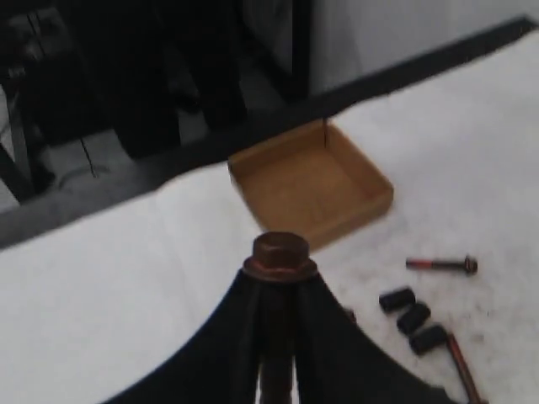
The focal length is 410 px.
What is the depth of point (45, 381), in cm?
41.1
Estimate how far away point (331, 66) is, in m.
1.394
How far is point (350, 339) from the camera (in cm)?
8.1
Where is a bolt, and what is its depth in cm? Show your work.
Position in the image: (468, 265)
Endpoints: (406, 265), (477, 265)
Size in pixels = 477 − 406 = 71 px
Physical size ≈ 7.5 cm
Depth = focal length × physical size / size in pixels = 410 × 7.5 / 71 = 43.3 cm
